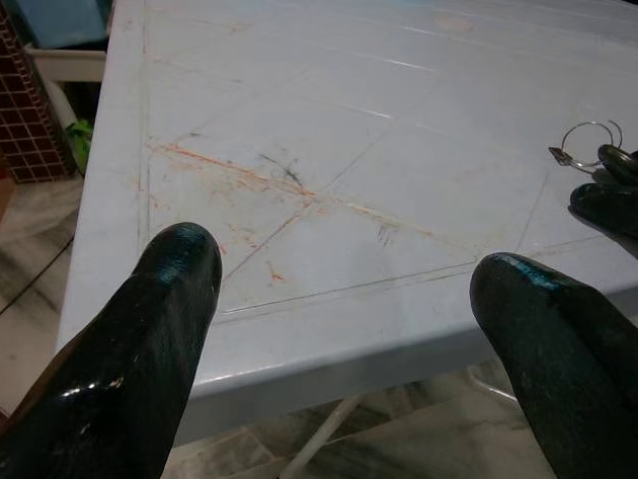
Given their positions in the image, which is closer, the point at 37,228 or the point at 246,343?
the point at 246,343

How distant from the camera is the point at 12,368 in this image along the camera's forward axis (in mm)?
844

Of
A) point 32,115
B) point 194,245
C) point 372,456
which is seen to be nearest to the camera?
point 194,245

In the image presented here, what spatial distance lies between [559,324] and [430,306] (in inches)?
4.47

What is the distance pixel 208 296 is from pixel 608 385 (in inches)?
3.06

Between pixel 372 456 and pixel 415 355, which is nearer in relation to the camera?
pixel 415 355

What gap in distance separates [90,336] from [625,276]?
23.2 cm

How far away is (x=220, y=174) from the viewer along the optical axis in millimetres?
241

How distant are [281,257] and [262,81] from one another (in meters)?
0.195

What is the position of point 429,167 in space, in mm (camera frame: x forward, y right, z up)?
(260, 70, 45)

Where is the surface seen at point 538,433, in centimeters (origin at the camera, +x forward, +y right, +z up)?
(7.7, 4.2, -3.7)

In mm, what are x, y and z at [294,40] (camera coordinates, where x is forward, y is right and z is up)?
(409, -25, 199)

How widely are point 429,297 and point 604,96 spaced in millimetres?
308

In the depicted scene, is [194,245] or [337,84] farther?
[337,84]

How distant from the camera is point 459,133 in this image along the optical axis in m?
0.295

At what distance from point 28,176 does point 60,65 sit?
34.8 centimetres

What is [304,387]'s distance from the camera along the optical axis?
0.557 feet

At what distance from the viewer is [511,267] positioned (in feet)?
0.290

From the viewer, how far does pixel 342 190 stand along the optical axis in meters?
0.237

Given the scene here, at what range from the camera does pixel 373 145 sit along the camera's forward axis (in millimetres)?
275

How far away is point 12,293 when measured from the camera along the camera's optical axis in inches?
37.90

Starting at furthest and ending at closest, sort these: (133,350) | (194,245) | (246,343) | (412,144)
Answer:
(412,144) > (246,343) > (194,245) > (133,350)

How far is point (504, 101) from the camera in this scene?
0.338 m
